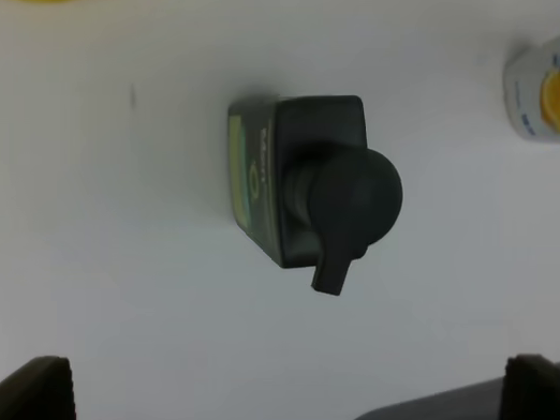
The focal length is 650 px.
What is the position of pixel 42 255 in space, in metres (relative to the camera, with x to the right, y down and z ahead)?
(-0.118, 0.023, 0.321)

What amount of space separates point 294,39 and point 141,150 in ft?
0.32

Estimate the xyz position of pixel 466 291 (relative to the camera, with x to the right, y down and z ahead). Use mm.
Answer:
(109, 48, 385)

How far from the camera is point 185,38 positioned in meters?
0.32

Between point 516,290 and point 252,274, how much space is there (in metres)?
0.16

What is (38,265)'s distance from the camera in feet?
1.05

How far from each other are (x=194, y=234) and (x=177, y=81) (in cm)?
7.8

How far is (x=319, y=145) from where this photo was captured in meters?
0.24

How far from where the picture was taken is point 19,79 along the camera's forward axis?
30.7 centimetres

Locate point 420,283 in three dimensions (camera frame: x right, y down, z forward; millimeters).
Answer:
(81, 42, 377)

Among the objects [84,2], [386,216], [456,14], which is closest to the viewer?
[386,216]

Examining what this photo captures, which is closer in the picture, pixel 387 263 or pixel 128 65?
pixel 128 65

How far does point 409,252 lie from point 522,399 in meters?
0.26

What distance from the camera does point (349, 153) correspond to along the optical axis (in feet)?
0.68

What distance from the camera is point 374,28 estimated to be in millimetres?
345

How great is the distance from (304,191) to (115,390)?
0.632 feet

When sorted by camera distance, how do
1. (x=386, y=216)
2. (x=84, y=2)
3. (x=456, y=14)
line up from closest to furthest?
(x=386, y=216)
(x=84, y=2)
(x=456, y=14)

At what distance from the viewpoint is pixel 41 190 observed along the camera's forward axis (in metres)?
0.32

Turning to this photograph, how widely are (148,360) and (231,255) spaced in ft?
0.23

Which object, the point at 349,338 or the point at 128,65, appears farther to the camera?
the point at 349,338

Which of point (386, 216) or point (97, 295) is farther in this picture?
point (97, 295)

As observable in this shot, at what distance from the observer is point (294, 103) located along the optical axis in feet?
0.78

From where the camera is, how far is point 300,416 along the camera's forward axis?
14.67 inches
